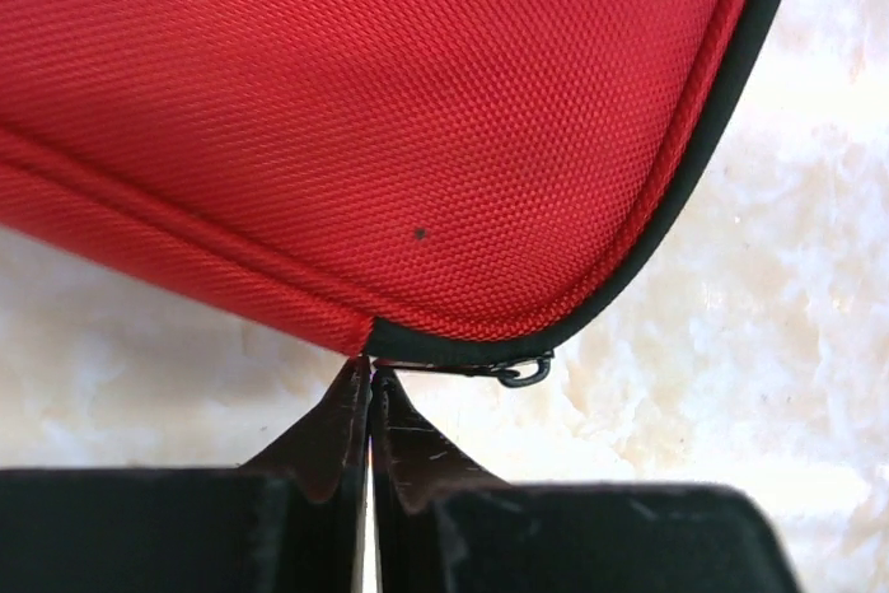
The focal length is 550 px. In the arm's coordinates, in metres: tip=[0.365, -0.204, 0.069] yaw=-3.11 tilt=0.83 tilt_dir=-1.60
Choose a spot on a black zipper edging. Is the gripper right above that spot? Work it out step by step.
Black zipper edging: at (401, 344)
Going straight down, the gripper lands at: (358, 352)
Gap right in the picture: about 0.003 m
Gap up in the picture: about 0.013 m
Picture right, in the arm's axes = (cos(yaw), sin(yaw)) = (cos(-3.11), sin(-3.11)) = (-1.000, -0.032)
Picture up, in the arm's axes = (-sin(yaw), cos(yaw)) = (0.032, -1.000)
Move = gap right * picture right + gap up * picture up = 0.003 * (-1.000, -0.032) + 0.013 * (0.032, -1.000) = (-0.003, -0.013) m
Goal = tip + move = (0.365, -0.204) + (-0.003, -0.013) = (0.362, -0.217) m
Length of the move = sqrt((-0.003)^2 + (-0.013)^2) = 0.013 m
Lined up (within 0.02 m)? 0.013 < 0.02, so yes
